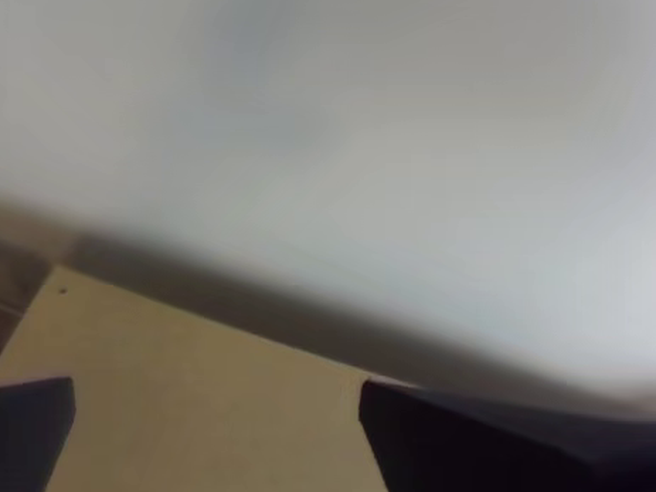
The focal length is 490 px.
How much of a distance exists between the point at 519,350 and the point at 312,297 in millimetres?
293

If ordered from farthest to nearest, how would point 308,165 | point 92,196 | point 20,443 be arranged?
point 92,196, point 308,165, point 20,443

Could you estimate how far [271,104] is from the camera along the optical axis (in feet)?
1.455

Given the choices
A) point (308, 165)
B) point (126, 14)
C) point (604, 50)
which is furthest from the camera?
point (308, 165)

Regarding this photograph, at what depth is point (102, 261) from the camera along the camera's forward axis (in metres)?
0.653

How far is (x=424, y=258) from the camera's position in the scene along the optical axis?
1.779 feet

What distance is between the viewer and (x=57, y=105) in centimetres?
47.4

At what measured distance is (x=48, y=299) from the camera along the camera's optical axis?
0.442m

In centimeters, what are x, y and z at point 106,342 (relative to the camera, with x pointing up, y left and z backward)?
(-9.4, 21.2, -43.3)

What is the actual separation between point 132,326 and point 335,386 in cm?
21.3

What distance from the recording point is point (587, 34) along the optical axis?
34.2cm

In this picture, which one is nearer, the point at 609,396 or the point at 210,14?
the point at 210,14

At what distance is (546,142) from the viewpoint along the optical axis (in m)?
0.421

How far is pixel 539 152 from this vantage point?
1.406ft

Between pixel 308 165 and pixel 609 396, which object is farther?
pixel 609 396

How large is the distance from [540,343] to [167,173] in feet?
1.699

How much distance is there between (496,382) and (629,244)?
0.292 metres

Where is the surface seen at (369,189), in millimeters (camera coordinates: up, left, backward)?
(57, -43, -494)

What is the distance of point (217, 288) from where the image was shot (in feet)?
2.107

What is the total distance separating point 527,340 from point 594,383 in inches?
6.45

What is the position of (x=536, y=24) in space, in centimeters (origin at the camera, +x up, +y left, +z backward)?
(17.8, -18.0, -34.8)

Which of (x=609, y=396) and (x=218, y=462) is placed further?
(x=609, y=396)

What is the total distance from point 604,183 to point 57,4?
22.35 inches
